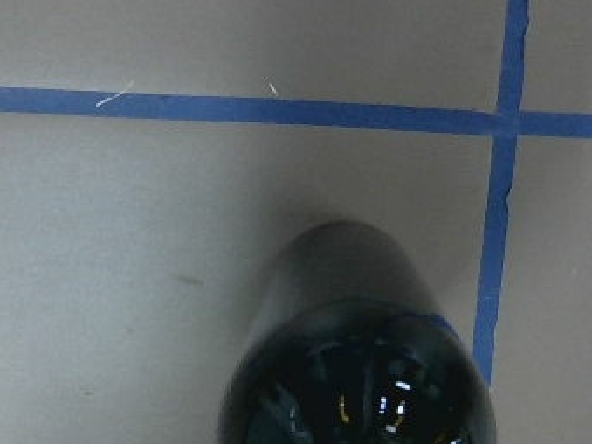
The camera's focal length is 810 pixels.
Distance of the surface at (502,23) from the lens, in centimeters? About 33 centimeters.
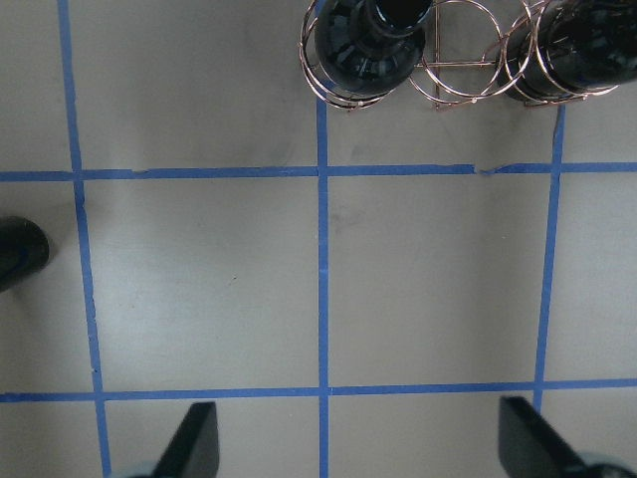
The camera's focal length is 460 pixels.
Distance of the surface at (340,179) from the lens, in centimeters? About 46 centimeters.
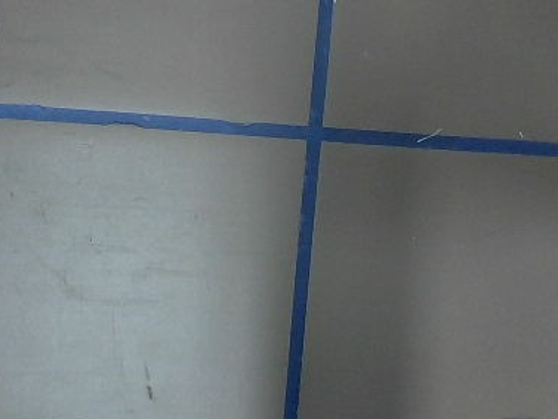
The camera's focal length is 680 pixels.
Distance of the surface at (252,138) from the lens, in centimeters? About 48 centimeters.
